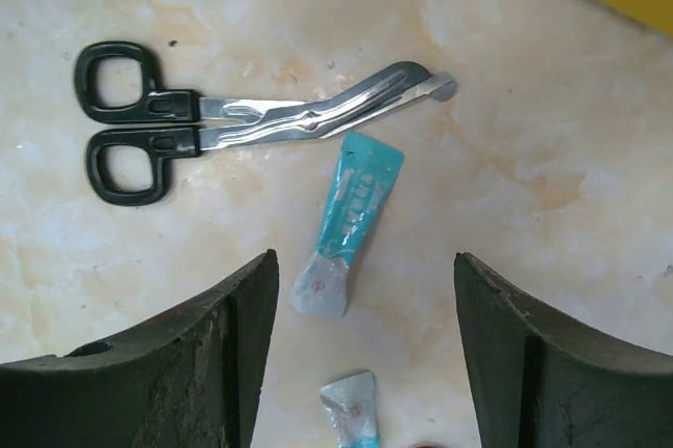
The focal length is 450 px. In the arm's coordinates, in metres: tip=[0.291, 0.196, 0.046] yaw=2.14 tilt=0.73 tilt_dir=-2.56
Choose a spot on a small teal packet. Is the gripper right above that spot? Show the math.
Small teal packet: at (369, 160)
Where the gripper would land: (368, 241)
Error right in the image ≈ 0.001 m
Error up in the image ≈ 0.033 m
Image right, in the arm's axes = (cos(yaw), sin(yaw)) = (cos(2.14), sin(2.14)) = (-0.539, 0.842)
Image up, in the arm's axes = (-sin(yaw), cos(yaw)) = (-0.842, -0.539)
Move = error right · image right + error up · image up = 0.001 · (-0.539, 0.842) + 0.033 · (-0.842, -0.539) = (-0.028, -0.017) m
New position = tip + move = (0.291, 0.196) + (-0.028, -0.017) = (0.263, 0.179) m
Length of the move = √((-0.028)² + (-0.017)²) = 0.033 m
Lined up (within 0.02 m)? 0.033 ≥ 0.02, so no
